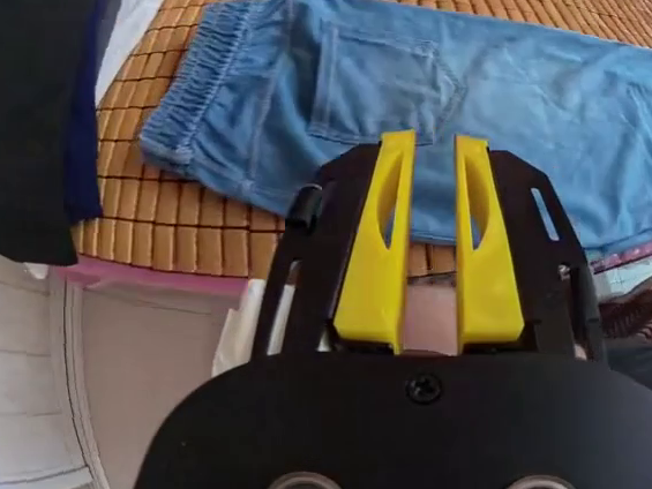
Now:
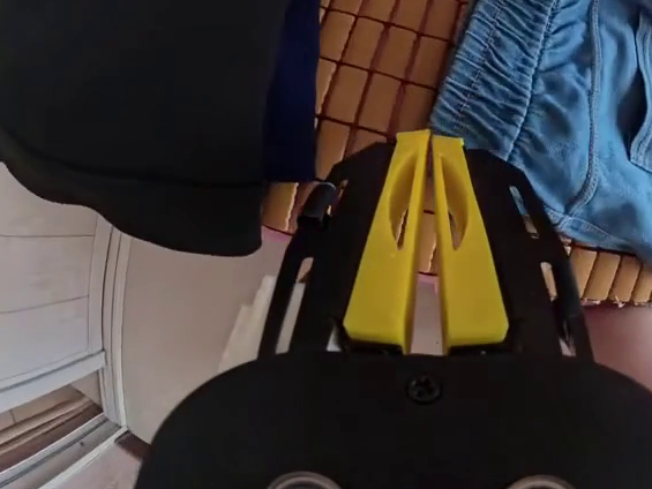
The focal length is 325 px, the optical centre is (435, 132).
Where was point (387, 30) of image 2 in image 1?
[142, 112]
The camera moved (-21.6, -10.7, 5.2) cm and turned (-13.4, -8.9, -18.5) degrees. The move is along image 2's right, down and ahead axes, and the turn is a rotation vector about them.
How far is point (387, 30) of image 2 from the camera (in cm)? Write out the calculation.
Same point in image 1: (142, 112)
Lens distortion: too large to triangulate
Depth by eye ~ 25.0 cm
